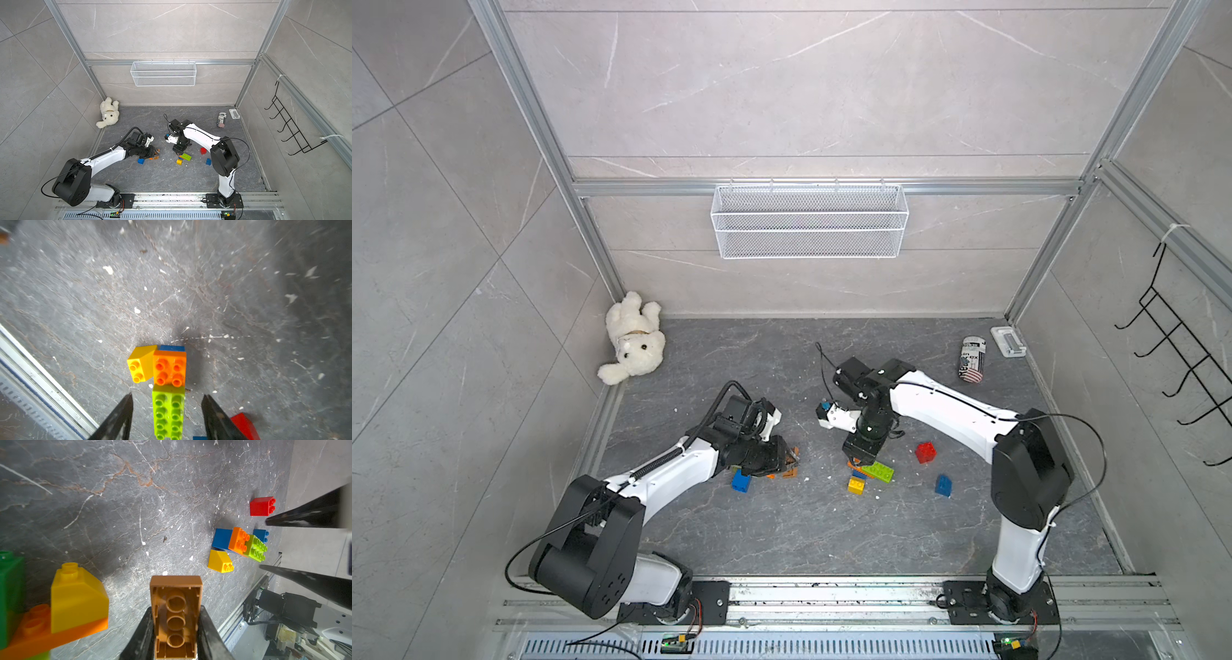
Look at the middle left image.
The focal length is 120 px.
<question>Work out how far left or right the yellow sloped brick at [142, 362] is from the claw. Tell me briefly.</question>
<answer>Something like 3.3 cm to the left.</answer>
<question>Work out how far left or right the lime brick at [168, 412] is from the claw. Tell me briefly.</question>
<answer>Something like 0.2 cm to the left.</answer>
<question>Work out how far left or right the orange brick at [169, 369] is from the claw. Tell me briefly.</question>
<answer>Something like 0.1 cm to the left.</answer>
